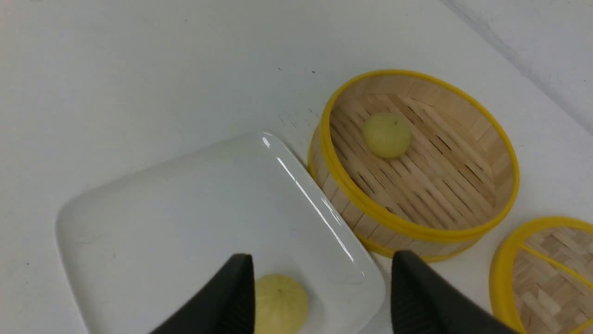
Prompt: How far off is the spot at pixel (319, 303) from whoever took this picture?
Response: It's about 387 millimeters away.

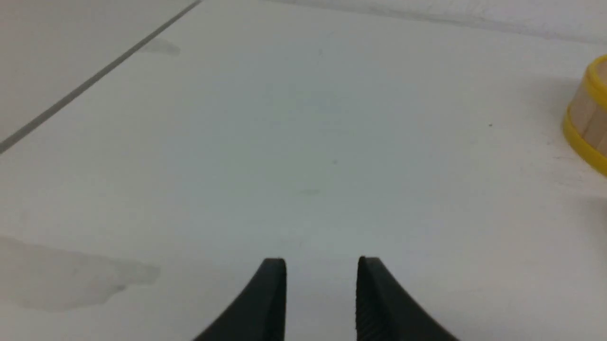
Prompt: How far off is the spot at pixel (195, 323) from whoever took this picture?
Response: It's about 245 millimeters away.

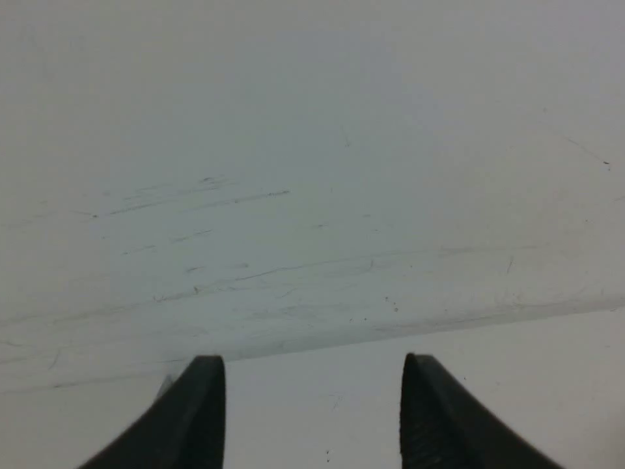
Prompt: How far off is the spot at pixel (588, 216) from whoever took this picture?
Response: It's about 664 millimeters away.

